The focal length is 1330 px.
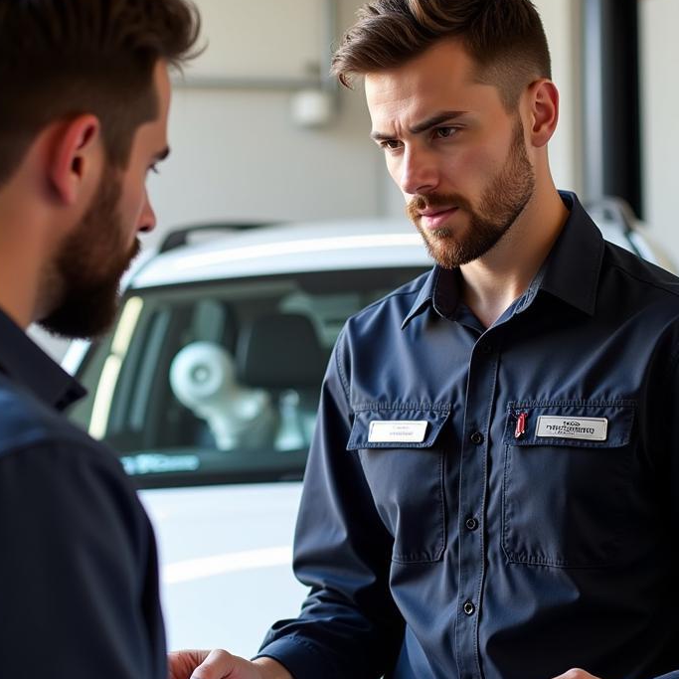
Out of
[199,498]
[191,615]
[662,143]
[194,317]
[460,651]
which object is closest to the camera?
[460,651]

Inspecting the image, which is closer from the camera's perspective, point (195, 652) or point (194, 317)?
point (195, 652)

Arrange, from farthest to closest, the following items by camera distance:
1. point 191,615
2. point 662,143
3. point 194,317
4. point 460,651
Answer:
point 662,143 → point 194,317 → point 191,615 → point 460,651

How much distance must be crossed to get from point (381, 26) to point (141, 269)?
201 centimetres

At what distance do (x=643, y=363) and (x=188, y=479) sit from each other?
1.64 m

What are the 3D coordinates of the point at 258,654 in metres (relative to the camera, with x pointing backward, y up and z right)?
(-1.67, -0.40, -0.10)

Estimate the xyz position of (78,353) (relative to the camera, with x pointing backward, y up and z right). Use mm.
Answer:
(-3362, -35, -664)

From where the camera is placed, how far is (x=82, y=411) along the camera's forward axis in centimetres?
322

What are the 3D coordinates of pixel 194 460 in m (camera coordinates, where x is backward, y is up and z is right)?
(-3.07, -0.28, -0.34)

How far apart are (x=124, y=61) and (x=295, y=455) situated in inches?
80.2

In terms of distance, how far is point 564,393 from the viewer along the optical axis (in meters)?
1.56

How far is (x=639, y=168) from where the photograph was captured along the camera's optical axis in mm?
7509

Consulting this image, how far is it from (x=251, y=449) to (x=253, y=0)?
23.7ft

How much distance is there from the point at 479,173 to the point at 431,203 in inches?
2.6

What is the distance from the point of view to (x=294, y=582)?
2.37m

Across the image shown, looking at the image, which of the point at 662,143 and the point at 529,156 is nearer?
the point at 529,156

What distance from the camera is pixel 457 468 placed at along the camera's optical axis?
1.61 metres

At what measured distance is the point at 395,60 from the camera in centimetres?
166

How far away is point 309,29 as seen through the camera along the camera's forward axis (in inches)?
389

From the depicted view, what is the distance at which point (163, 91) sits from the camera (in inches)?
43.1

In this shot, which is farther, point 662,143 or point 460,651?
point 662,143

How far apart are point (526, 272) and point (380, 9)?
0.37m

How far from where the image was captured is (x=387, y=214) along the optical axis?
992 centimetres
